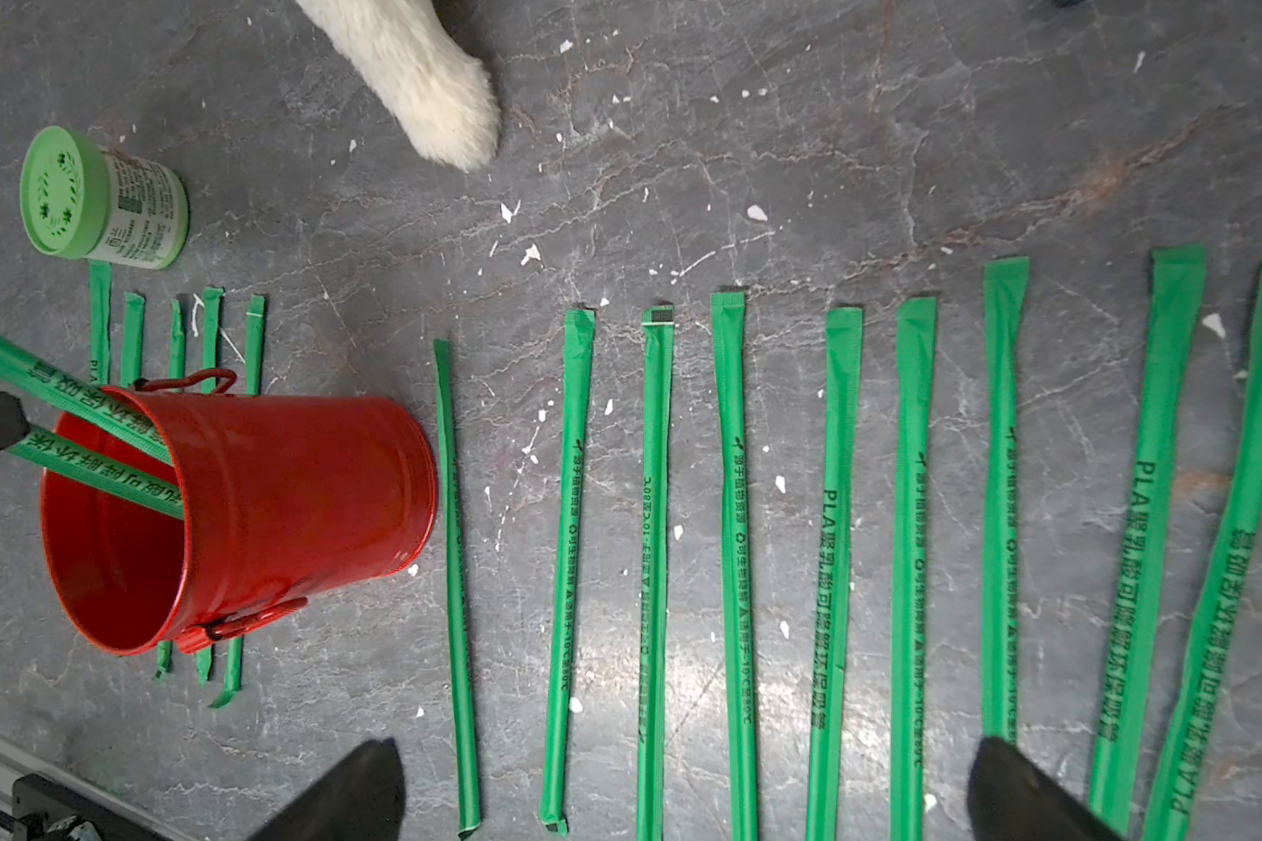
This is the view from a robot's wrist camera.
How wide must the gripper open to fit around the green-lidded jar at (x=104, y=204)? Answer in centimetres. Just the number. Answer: 6.0
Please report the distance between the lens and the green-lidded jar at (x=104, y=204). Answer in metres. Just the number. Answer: 0.330
